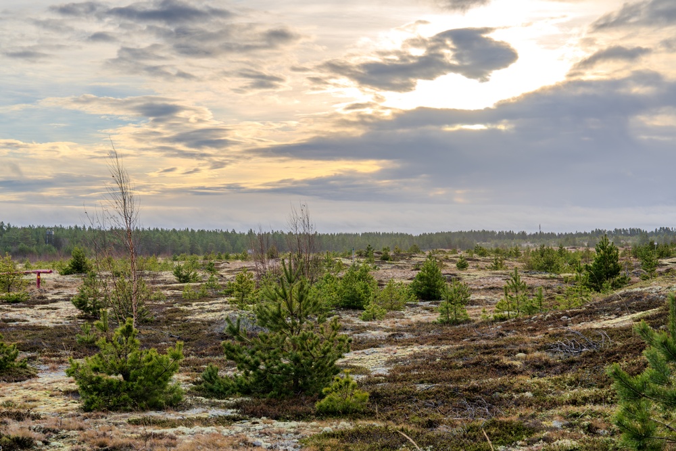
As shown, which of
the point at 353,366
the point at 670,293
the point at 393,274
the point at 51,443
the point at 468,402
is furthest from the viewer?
the point at 393,274

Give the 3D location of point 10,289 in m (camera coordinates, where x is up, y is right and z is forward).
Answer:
(-4.71, -24.27, 36.31)

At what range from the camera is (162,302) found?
34.8 meters

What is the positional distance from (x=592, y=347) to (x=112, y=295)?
2294 centimetres

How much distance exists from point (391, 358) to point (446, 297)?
8.85 metres

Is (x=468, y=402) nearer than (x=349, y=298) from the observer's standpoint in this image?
Yes

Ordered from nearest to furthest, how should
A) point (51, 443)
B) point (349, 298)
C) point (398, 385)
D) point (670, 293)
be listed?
point (670, 293)
point (51, 443)
point (398, 385)
point (349, 298)

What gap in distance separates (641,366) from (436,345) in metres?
9.32

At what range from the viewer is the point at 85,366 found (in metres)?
11.2

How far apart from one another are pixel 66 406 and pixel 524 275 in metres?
50.7

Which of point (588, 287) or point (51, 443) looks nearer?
point (51, 443)

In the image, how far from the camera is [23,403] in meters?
11.4

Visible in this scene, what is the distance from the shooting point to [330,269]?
141 feet

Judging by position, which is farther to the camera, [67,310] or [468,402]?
[67,310]

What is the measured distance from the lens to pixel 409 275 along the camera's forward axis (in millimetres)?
54312

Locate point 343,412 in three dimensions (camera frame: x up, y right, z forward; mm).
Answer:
(-4132, 112, 10812)

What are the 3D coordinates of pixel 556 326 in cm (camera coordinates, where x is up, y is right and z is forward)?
(-389, 841, 1891)

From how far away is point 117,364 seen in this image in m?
11.3

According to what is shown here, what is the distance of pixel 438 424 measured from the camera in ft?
31.2

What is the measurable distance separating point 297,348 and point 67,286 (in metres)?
39.8

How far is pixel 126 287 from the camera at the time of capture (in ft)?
73.2

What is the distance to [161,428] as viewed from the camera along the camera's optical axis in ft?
31.3

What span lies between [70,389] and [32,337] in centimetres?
1087
